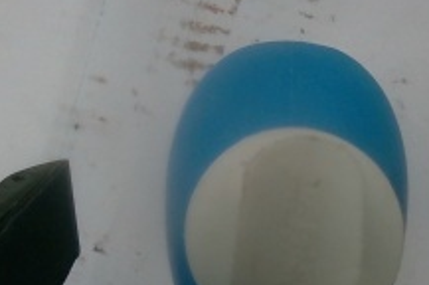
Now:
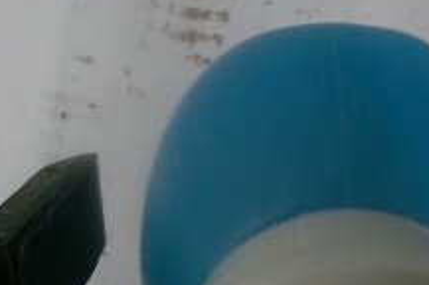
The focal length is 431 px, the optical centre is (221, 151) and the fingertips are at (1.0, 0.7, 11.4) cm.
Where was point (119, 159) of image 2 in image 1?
[123, 167]
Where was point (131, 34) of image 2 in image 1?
[140, 61]
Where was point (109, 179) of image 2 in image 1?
[110, 184]
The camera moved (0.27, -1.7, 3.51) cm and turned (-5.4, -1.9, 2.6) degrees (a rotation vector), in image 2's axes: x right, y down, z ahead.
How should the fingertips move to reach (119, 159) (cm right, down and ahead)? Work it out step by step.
In image 1: (123, 167)
Lens distortion: small
Without the rotation = (123, 167) rotated by (5.4, 1.9, -2.6) degrees = (138, 130)
Parallax in y = 130 - 159 = -29 px
Pixels from centre = 130 - 151 = -21 px
Depth = (focal length × move down - pixels from centre × move ahead) / parallax = (431 × (-1.7) - (-21) × 3.51) / (-29) = (-732.7 - (-73.71)) / (-29) = -658.99 / (-29) = 22.7 cm
Right of the camera = (x - centre x) × depth / focal length = (119 - 221) × 22.7 / 431 = -5.4 cm
Down from the camera = (y - centre y) × depth / focal length = (159 - 151) × 22.7 / 431 = 0.4 cm
From the fingertips = (right, down, depth) - fingertips = (-5.4, 0.4, 22.7) - (1.0, 0.7, 11.4) = (-6.4, -0.3, 11.3) cm
Would closing now pinch that exact spot? no
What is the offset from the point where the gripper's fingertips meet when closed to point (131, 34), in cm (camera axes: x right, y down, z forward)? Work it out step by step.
In image 1: (140, 61)
Lens distortion: small
Without the rotation = (140, 61) rotated by (5.4, 1.9, -2.6) degrees = (148, 22)
Parallax in x = 148 - 131 = 17 px
Pixels from centre = 148 - 221 = -73 px
Depth = (focal length × move right - pixels from centre × move ahead) / parallax = (431 × 0.27 - (-73) × 3.51) / 17 = (116.37 - (-256.23)) / 17 = 372.6 / 17 = 21.9 cm
Right of the camera = (x - centre x) × depth / focal length = (131 - 221) × 21.9 / 431 = -4.6 cm
Down from the camera = (y - centre y) × depth / focal length = (34 - 151) × 21.9 / 431 = -5.9 cm
From the fingertips = (right, down, depth) - fingertips = (-4.6, -5.9, 21.9) - (1.0, 0.7, 11.4) = (-5.6, -6.6, 10.5) cm
Would closing now pinch that exact spot? no
